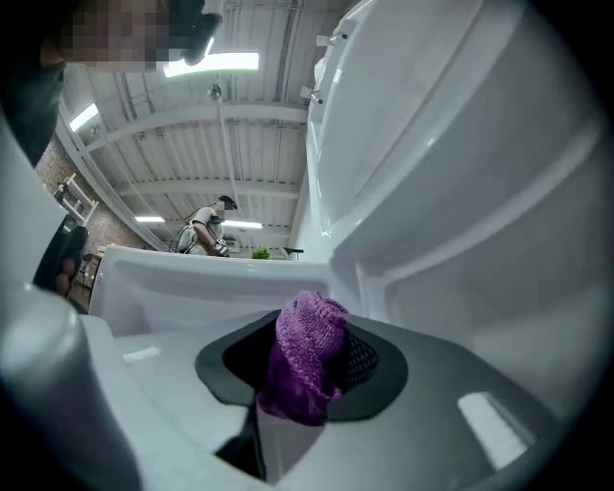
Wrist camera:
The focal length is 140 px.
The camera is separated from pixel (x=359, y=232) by 95 mm.
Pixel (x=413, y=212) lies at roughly 68 mm from the camera.
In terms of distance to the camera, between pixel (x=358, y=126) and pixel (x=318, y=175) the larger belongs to pixel (x=318, y=175).
